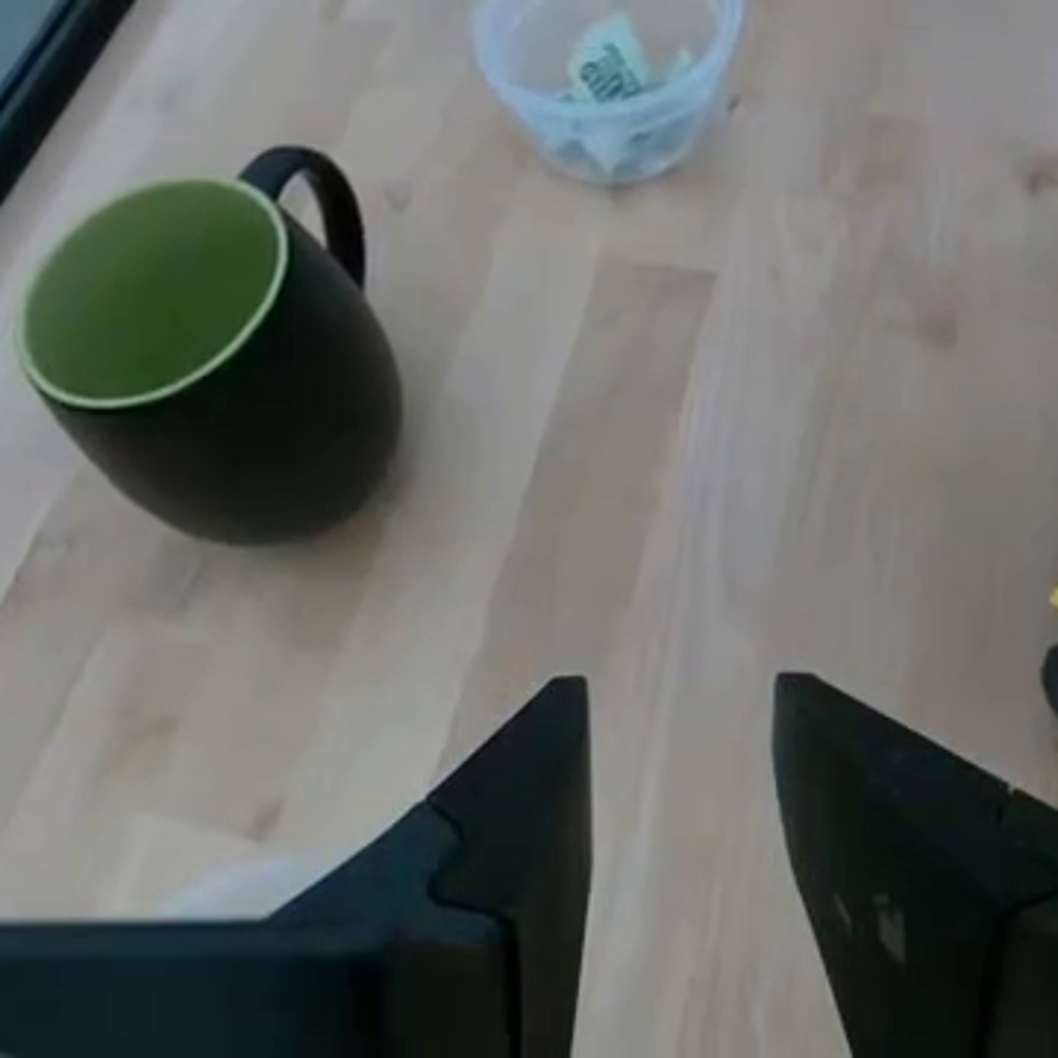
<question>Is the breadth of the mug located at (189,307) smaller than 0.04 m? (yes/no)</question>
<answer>no</answer>
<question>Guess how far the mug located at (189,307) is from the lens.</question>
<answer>approx. 30.4 cm</answer>
